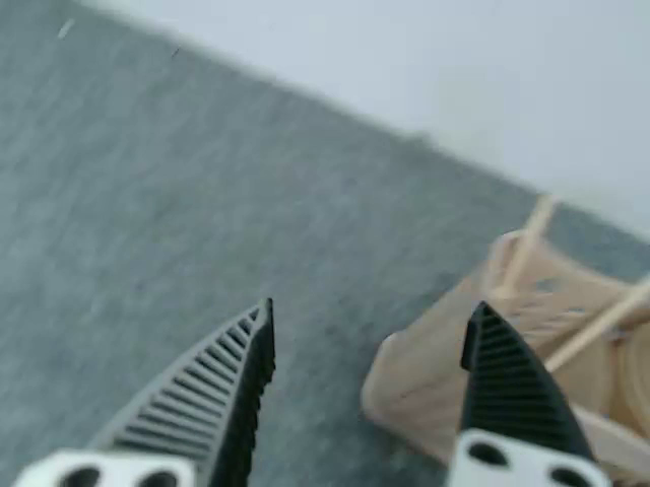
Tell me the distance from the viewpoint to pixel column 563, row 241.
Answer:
39.1 centimetres
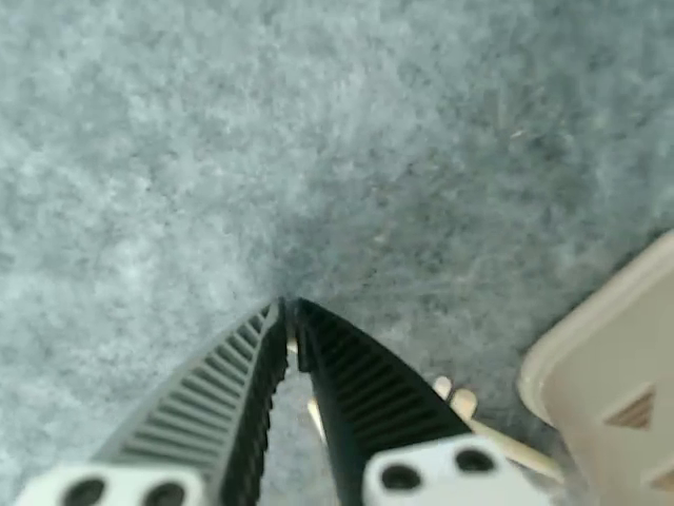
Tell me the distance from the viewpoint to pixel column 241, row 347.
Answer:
10.7 centimetres
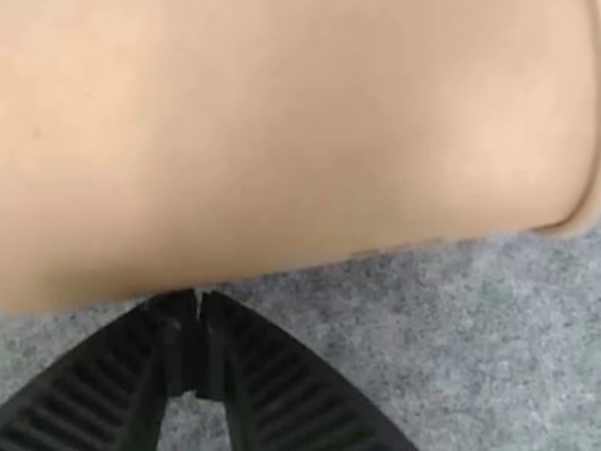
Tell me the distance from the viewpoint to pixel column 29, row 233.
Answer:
9.3 centimetres
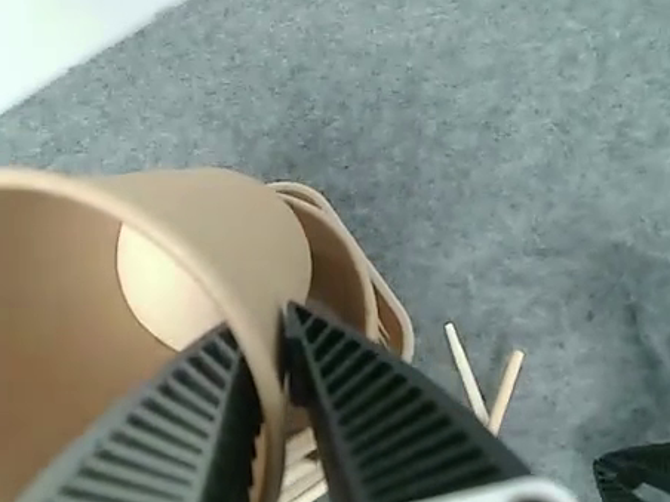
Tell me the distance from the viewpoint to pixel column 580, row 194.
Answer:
33.0 centimetres
